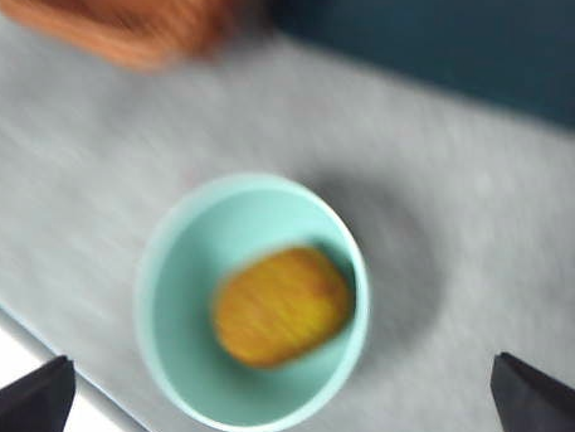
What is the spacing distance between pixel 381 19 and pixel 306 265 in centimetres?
15.1

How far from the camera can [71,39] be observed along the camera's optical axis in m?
0.35

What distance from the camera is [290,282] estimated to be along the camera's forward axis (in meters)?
0.27

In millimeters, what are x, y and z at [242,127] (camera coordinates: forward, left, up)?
(353, 28, 55)

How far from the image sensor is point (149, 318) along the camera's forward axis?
0.29 m

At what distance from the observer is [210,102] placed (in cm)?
36.7

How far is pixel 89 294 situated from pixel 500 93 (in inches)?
10.95

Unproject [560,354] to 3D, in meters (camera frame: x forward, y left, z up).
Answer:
(0.256, -0.123, -0.063)

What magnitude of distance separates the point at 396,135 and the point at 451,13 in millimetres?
70

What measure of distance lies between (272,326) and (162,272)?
0.07 metres

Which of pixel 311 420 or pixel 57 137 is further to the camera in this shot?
pixel 57 137

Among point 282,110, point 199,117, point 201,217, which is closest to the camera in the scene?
point 201,217

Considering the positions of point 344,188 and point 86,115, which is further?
point 86,115

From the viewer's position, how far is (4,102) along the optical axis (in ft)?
1.48

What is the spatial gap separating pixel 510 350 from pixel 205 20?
0.24 m

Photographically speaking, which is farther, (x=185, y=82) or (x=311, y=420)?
(x=185, y=82)

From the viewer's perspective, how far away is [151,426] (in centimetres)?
33.8

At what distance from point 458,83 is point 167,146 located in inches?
7.28

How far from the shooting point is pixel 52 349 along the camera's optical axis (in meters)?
0.38

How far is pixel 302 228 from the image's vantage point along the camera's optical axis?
0.30 m

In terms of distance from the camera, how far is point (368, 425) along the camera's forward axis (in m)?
0.28

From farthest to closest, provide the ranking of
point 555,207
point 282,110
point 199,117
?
point 199,117, point 282,110, point 555,207

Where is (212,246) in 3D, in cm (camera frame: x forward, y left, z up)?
(30.6, 4.1, -1.6)
